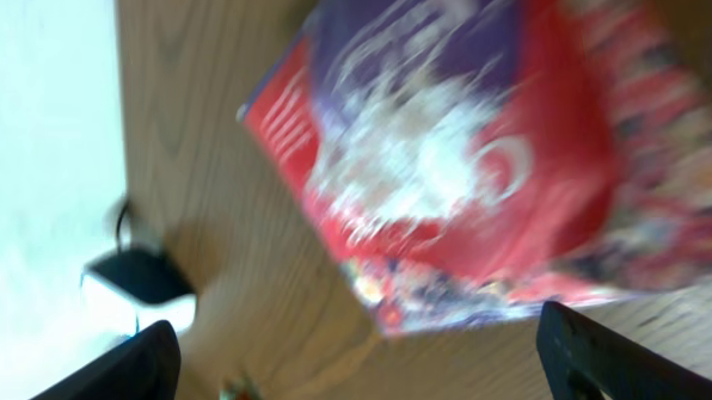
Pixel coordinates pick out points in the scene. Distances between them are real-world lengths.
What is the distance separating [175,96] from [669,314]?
32.8 centimetres

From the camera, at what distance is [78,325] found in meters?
0.601

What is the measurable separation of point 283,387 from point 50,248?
0.320 m

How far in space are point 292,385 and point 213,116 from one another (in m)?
0.266

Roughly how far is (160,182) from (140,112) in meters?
0.071

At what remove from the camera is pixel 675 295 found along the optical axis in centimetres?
13.7

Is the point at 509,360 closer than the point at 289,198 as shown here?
Yes

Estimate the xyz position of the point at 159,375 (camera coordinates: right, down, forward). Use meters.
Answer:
(-0.043, 0.038, 0.082)

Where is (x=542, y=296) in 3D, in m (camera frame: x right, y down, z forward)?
(0.061, 0.032, 0.127)

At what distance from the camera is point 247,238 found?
319mm

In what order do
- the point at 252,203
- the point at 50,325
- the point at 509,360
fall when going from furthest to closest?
the point at 50,325, the point at 252,203, the point at 509,360

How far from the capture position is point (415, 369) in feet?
0.806

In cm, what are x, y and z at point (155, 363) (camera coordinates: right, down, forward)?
(-4.3, 3.5, 8.1)

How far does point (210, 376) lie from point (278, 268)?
0.354 meters

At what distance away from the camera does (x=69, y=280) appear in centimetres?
51.1

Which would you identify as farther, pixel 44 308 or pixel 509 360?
pixel 44 308

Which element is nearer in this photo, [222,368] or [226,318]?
[226,318]

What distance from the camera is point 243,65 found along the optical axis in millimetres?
236

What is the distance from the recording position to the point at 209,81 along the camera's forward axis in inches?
10.47

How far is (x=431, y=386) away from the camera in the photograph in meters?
0.242

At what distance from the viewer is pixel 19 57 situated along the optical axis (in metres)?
0.283

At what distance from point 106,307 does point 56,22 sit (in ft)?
1.034

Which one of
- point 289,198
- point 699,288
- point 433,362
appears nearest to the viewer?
point 699,288
